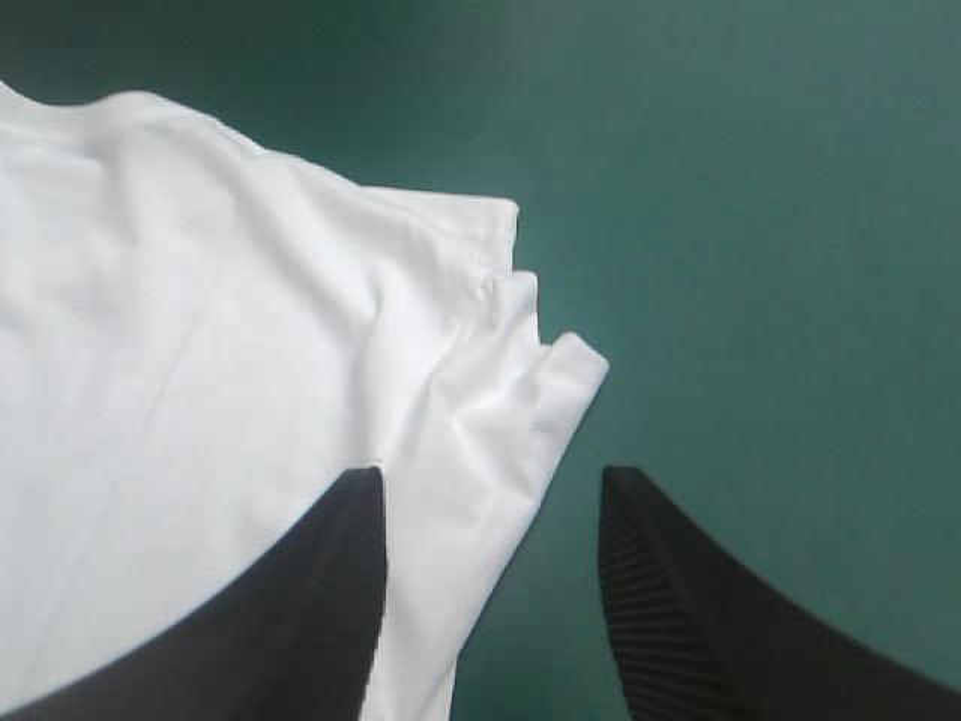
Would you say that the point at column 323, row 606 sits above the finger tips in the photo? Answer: No.
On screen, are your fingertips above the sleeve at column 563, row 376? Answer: No.
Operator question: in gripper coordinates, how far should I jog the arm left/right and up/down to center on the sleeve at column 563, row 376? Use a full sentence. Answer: The alignment correction needed for the sleeve at column 563, row 376 in the end effector's frame is 36 mm right and 66 mm down.
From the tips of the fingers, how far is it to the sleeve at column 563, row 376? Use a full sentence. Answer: The straight-line distance between the gripper tips and the sleeve is 213 mm.
